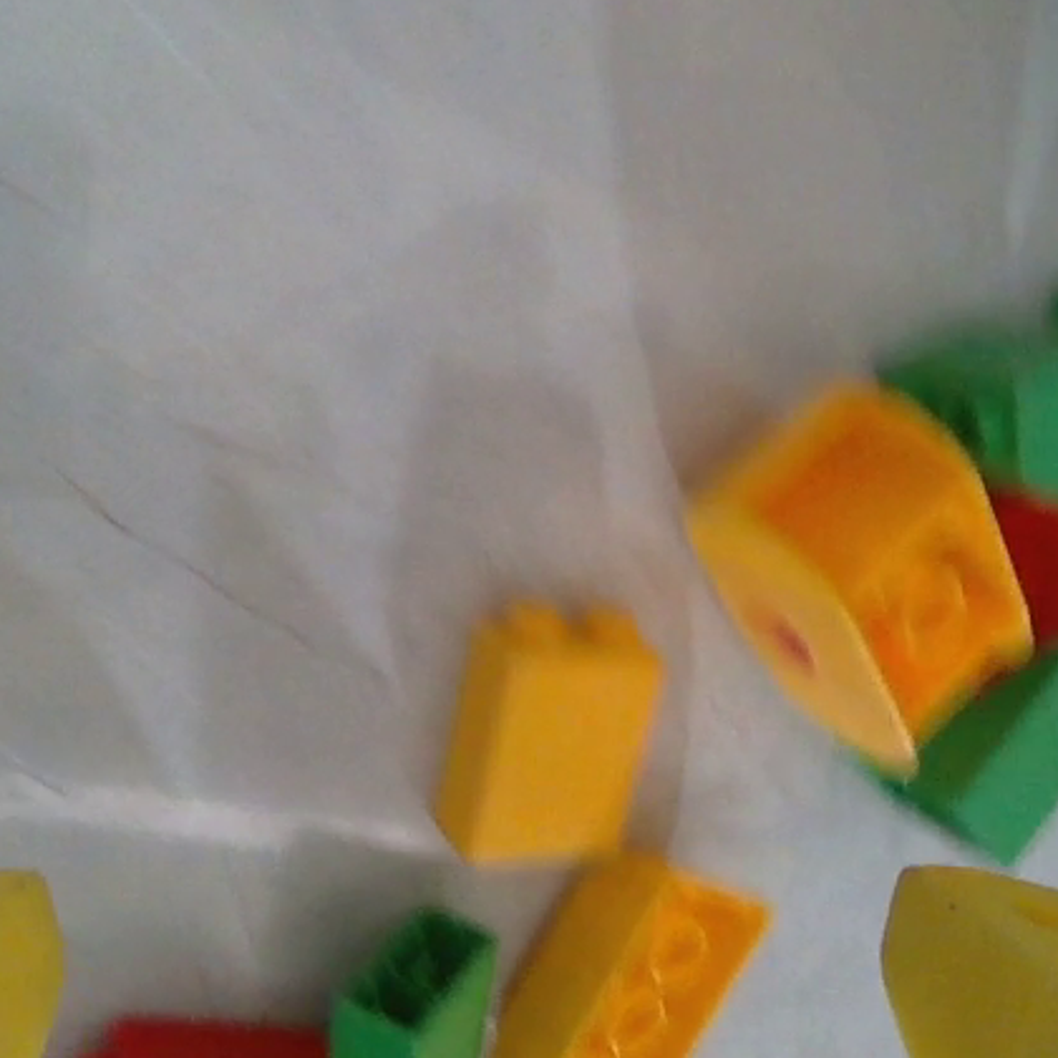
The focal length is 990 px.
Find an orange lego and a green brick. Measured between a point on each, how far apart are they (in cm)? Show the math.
Orange lego: at (557, 701), depth ≈ 16.3 cm
Green brick: at (1006, 759), depth ≈ 19.5 cm
Difference across the image ≈ 9.4 cm
Depth difference = 19.5 - 16.3 = 3.2 cm
Straight-line distance = √(difference across the image² + depth difference²) = √(9.4² + 3.2²) = 9.9 cm
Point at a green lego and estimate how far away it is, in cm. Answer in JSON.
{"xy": [411, 1016], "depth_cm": 16.1}
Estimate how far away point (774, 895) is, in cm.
22.7
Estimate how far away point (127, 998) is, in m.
0.162
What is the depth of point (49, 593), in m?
0.138
